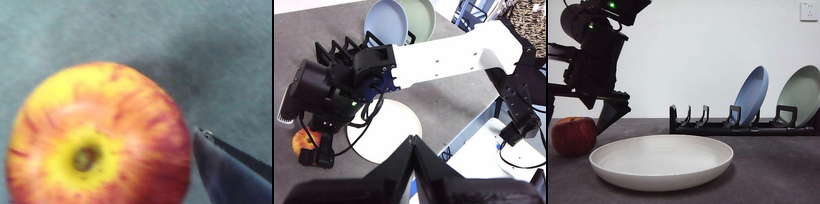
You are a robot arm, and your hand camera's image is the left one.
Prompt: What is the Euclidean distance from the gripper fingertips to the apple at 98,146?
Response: Approx. 3.6 centimetres.

